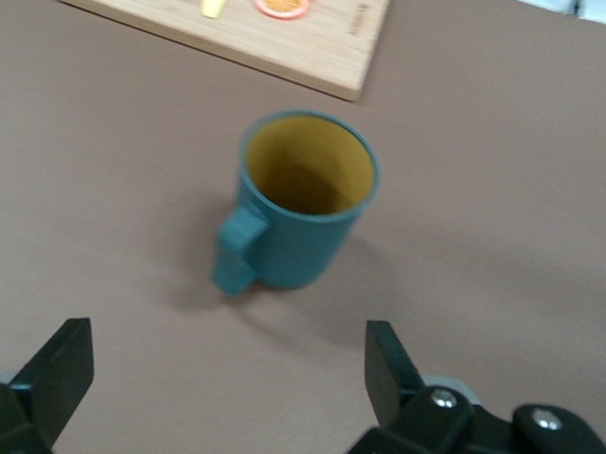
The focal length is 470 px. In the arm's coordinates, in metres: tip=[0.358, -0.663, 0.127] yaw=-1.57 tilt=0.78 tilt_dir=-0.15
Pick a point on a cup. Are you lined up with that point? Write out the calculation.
Cup: at (308, 171)
Where the gripper would land if lowered straight down: (209, 420)
Error right in the picture ≈ 0.057 m
Error up in the picture ≈ 0.145 m
Picture right, in the arm's axes = (cos(yaw), sin(yaw)) = (cos(-1.57), sin(-1.57)) = (0.001, -1.000)
Picture up, in the arm's axes = (-sin(yaw), cos(yaw)) = (1.000, 0.001)
Move = error right × picture right + error up × picture up = 0.057 × (0.001, -1.000) + 0.145 × (1.000, 0.001) = (0.145, -0.057) m
Goal = tip + move = (0.358, -0.663) + (0.145, -0.057) = (0.503, -0.720) m
Length of the move = √(0.145² + (-0.057)²) = 0.156 m
Lined up (within 0.02 m)? 0.156 ≥ 0.02, so no
